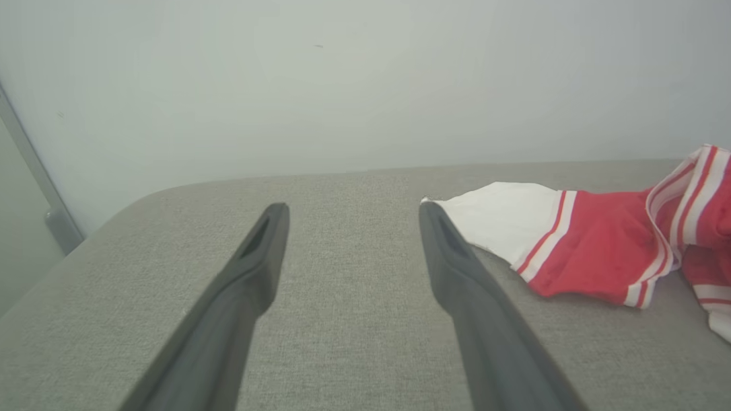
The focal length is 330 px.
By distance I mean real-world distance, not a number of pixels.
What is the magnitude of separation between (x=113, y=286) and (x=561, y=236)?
1.340 feet

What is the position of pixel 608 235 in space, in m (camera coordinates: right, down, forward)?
(0.200, 0.024, 0.266)

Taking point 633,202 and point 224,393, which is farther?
point 633,202

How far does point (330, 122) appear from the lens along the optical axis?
23.68 inches

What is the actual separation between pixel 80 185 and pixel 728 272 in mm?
987

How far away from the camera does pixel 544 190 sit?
1.231 feet

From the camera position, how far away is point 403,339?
0.231m

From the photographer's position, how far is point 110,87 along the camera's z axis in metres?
0.570

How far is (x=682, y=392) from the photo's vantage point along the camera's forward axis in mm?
189

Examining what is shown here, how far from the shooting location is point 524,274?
0.255 metres

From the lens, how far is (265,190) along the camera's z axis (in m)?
0.445

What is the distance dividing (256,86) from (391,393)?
532 millimetres

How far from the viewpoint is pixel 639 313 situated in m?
0.234

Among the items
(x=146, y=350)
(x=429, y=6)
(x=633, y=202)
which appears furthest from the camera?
(x=429, y=6)

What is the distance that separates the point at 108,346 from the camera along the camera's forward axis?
245 mm

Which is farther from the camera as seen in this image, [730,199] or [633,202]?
[633,202]

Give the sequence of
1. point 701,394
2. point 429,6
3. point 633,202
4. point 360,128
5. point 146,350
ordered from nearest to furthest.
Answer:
point 701,394 → point 146,350 → point 633,202 → point 429,6 → point 360,128

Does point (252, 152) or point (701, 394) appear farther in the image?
point (252, 152)

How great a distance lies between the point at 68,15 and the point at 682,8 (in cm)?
101.7

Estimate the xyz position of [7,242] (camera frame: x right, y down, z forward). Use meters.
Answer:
(-0.671, 0.071, 0.584)

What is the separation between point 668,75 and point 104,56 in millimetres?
992

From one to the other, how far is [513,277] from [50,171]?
2.916 feet

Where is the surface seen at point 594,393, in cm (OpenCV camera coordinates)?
(13.7, 11.2, 19.5)
